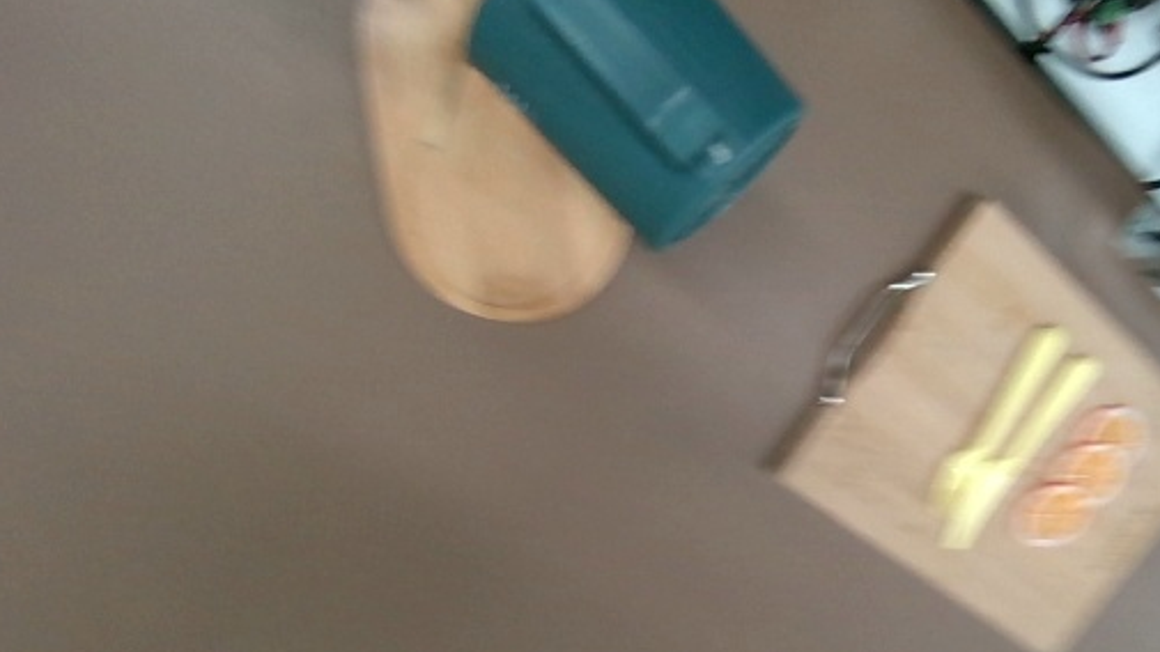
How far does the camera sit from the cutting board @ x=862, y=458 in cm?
63.9 cm
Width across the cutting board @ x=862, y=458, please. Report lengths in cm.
24.2 cm
